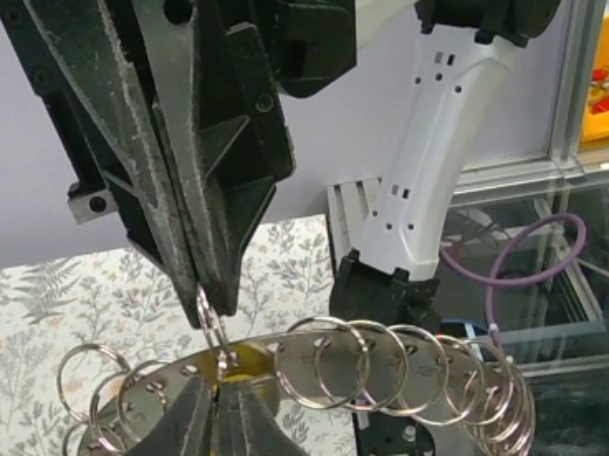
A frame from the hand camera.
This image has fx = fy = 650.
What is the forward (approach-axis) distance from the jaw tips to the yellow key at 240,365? ~0.4 in
